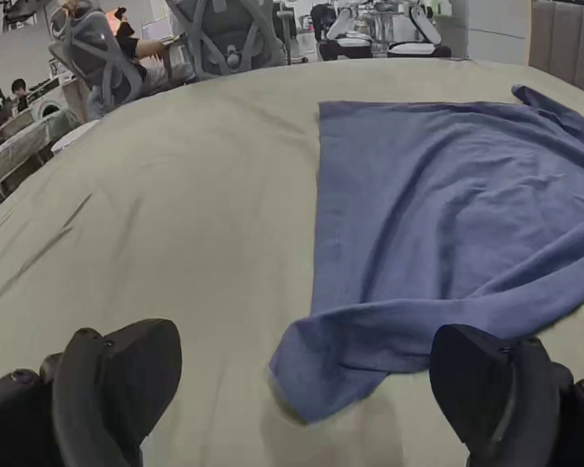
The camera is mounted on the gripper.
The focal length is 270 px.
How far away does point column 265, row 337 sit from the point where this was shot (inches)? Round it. Somewhere near 7 in.
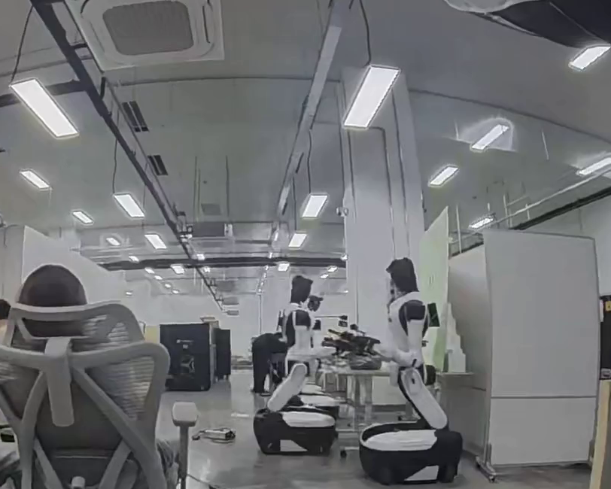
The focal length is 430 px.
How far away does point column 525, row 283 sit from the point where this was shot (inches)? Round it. Somewhere near 114 in.
